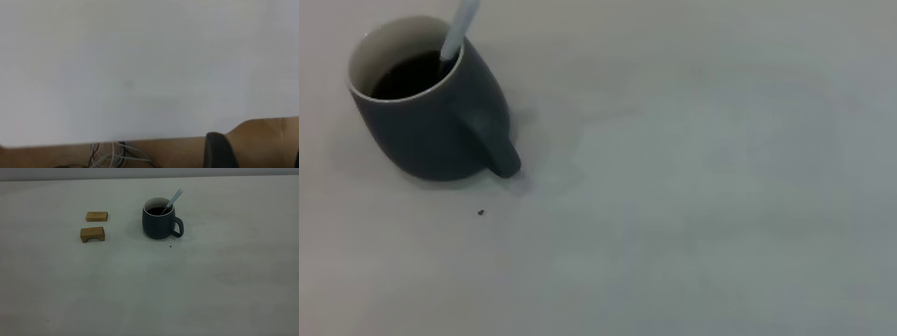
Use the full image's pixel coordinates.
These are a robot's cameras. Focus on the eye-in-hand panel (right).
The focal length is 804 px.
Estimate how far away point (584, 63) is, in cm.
65.2
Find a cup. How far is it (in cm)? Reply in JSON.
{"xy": [428, 125], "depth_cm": 55.0}
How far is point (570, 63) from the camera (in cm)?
65.3
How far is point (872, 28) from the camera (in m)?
0.651
